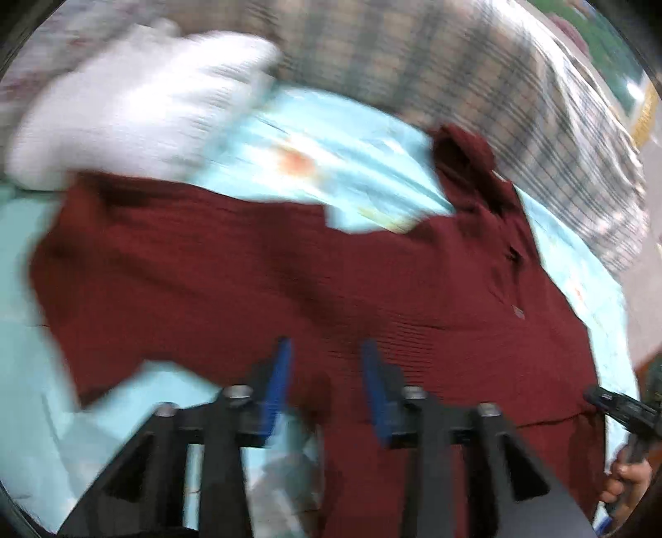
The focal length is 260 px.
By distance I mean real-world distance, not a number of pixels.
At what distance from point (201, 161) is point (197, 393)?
202 mm

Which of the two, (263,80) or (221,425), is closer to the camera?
(221,425)

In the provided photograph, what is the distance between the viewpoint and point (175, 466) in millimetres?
47

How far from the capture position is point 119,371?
0.096 m

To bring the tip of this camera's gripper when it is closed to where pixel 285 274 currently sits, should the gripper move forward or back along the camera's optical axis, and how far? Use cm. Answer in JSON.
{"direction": "forward", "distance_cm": 2.4}

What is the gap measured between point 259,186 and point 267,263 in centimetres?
9.2

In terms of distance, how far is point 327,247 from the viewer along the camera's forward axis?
16.3cm

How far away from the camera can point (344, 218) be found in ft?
0.733

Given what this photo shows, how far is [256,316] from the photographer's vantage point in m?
0.140

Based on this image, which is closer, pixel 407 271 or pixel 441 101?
pixel 407 271

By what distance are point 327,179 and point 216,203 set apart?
11.7cm

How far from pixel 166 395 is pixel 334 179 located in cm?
23.2

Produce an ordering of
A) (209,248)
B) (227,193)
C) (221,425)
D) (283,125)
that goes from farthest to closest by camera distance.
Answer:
1. (283,125)
2. (227,193)
3. (209,248)
4. (221,425)

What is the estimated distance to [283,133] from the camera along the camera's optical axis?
24.9 centimetres

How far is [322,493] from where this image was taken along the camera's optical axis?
10.3 cm

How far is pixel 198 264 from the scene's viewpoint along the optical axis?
0.144 m

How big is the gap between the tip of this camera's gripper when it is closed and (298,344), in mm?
18

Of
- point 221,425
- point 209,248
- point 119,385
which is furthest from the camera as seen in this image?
point 209,248

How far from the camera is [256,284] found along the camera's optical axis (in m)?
0.151

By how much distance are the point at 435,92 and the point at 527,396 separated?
1.386 feet

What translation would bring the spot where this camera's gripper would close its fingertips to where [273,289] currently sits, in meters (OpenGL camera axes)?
(-0.031, 0.028, -0.022)

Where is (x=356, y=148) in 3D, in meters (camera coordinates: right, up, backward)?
(0.036, 0.152, -0.272)

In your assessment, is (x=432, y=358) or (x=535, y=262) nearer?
(x=432, y=358)

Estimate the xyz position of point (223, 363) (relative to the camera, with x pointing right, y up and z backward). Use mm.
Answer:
(-52, -44, -119)

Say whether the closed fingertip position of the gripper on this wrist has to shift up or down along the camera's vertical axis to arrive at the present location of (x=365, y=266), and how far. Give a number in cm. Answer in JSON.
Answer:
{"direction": "up", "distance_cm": 4.3}

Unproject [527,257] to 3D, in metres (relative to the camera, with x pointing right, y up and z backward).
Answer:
(0.287, 0.029, -0.279)

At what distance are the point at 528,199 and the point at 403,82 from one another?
30.9 cm
